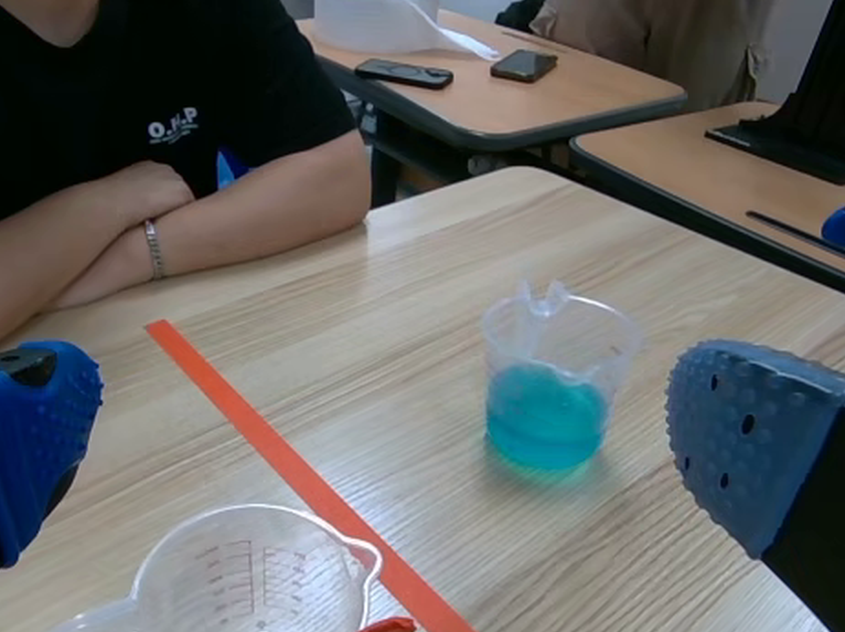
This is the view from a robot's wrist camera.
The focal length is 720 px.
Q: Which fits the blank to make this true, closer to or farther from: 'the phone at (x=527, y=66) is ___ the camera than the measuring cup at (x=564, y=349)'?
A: farther from
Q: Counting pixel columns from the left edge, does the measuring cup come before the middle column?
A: no
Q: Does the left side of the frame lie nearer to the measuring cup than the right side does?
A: no
